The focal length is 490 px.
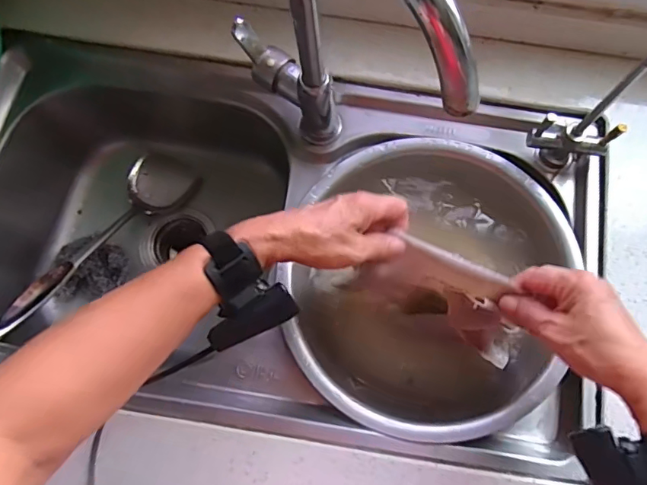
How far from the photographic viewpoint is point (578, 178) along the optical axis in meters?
0.541

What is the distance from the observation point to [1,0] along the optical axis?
0.600 metres

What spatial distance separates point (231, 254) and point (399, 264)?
163mm

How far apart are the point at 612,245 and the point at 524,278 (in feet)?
0.585

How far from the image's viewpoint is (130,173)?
2.444ft

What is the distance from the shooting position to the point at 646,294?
48.4 cm

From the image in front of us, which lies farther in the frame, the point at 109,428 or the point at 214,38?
the point at 214,38

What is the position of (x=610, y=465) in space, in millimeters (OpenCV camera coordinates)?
(195, 150, 324)

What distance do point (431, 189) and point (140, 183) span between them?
429 mm

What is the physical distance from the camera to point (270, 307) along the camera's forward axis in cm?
39.6

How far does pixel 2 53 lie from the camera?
60.5 cm

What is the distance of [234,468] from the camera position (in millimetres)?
480

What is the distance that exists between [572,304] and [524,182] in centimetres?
21.9

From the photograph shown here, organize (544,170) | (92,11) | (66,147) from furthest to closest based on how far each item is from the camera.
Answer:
1. (66,147)
2. (92,11)
3. (544,170)

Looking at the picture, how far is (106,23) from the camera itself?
2.058ft

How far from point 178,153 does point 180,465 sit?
17.26 inches

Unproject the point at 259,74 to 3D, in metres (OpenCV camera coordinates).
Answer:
(-0.065, -0.179, 0.516)

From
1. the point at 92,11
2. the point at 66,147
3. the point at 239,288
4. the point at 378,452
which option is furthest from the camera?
the point at 66,147

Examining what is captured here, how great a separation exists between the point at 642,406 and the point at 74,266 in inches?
23.77

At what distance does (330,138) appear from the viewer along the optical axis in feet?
1.891

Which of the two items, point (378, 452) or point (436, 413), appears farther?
point (436, 413)

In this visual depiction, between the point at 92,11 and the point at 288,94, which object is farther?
the point at 92,11

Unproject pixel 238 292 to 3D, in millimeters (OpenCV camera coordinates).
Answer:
(-62, 37, 382)
